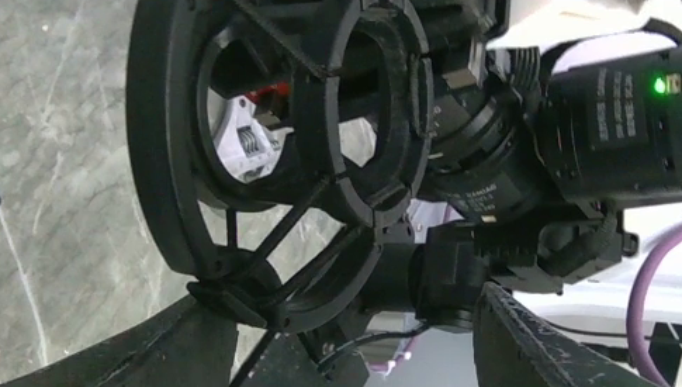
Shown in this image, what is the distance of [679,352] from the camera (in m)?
0.743

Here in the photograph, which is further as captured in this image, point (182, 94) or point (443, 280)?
point (443, 280)

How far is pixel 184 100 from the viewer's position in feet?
0.378

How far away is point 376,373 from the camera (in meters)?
0.580

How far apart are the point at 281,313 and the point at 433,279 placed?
1.188 ft

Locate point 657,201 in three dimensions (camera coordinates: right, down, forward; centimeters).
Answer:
(12.2, 0.3, 22.6)

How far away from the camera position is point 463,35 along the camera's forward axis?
17.3 cm

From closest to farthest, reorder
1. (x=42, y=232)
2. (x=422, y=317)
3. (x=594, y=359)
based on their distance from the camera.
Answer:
(x=594, y=359) → (x=42, y=232) → (x=422, y=317)

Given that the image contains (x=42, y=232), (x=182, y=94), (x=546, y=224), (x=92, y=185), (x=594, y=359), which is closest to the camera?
(x=594, y=359)

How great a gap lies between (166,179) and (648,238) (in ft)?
0.958

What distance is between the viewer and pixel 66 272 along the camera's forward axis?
0.335 meters

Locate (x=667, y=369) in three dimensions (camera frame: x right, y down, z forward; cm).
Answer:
(42.4, 22.8, 75.1)

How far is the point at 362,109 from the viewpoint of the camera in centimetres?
20.5

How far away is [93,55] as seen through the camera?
0.357 meters

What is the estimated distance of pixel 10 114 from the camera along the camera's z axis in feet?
1.038

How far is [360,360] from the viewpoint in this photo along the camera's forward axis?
559 mm

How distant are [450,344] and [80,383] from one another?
0.670m

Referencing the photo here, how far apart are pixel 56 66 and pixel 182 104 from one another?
261 mm

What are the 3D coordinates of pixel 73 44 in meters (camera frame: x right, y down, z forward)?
(-0.147, -0.082, 0.348)

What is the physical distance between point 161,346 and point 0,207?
252 millimetres

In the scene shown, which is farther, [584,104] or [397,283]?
[397,283]

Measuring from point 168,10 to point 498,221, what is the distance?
7.85 inches

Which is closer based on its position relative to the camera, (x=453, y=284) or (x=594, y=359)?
(x=594, y=359)
